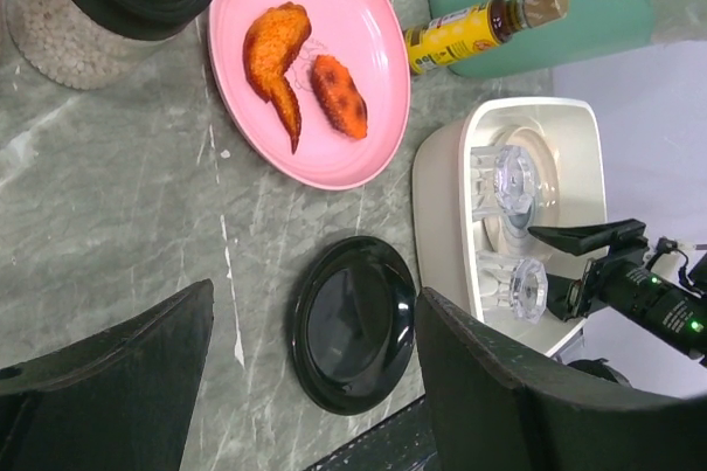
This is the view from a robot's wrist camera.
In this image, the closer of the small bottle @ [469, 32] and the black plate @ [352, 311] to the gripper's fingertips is the black plate.
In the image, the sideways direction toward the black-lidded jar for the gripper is left.
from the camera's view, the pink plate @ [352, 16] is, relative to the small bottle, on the left.
